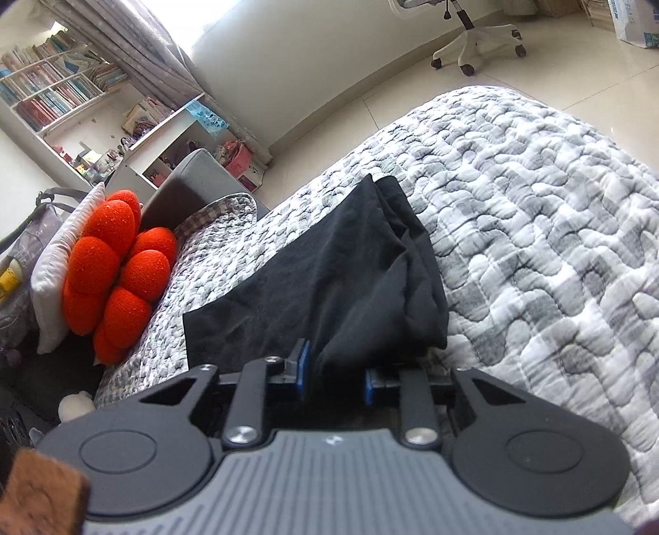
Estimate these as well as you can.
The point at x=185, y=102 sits 169.1 cm from the camera.
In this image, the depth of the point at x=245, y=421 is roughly 6.2 cm.
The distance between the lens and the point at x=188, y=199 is 69.0 cm.
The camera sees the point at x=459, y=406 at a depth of 7.1 cm.
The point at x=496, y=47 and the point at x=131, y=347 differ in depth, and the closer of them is the point at x=131, y=347.
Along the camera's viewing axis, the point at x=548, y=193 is 15.4 cm out.
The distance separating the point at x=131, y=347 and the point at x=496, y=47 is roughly 196.8 cm.
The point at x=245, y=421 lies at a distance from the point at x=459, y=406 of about 5.4 cm.
